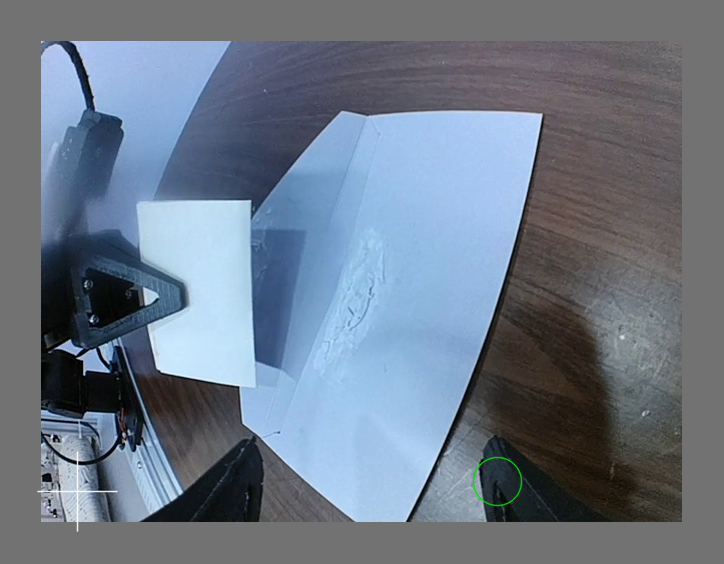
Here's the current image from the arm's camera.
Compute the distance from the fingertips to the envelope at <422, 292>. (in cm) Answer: 8.3 cm.
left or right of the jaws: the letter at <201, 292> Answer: Left.
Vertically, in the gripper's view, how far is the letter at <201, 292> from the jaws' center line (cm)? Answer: Up by 1.4 cm.
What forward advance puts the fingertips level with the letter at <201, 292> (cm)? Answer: 8.8 cm.
